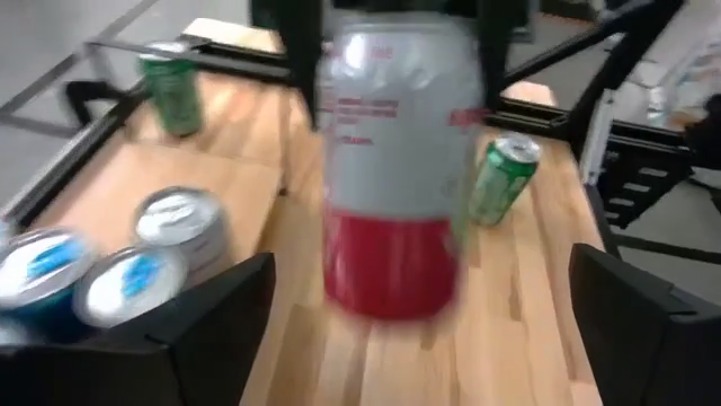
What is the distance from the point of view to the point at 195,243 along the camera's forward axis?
257mm

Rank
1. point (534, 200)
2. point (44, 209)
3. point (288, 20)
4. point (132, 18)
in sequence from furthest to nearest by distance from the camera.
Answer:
point (132, 18) → point (534, 200) → point (44, 209) → point (288, 20)

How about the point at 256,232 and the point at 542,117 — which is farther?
the point at 542,117

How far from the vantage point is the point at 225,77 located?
651mm

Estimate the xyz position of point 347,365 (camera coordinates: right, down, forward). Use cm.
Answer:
(-1.6, 16.3, 37.1)

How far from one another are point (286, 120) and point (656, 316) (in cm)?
57.7

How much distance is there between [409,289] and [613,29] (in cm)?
58.4

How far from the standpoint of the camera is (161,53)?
455 millimetres

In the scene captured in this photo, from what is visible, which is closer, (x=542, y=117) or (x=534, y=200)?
(x=534, y=200)

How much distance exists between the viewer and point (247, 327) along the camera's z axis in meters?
0.09

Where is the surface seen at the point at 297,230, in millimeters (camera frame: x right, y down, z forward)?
(-83, 32, 468)

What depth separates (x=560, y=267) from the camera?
48.5cm

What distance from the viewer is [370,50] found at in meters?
0.12

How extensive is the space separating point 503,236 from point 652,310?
460 millimetres

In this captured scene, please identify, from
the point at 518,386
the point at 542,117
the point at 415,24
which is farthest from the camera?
the point at 542,117

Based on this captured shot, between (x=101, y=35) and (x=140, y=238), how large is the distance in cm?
257.0

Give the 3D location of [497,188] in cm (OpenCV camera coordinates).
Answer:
(16.8, -2.1, 45.6)

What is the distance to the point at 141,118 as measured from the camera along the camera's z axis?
554mm

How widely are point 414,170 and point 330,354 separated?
0.998ft

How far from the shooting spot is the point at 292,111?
2.031ft

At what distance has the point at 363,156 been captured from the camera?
12.7cm

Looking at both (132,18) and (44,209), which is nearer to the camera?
(44,209)

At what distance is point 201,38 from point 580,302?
0.78 m
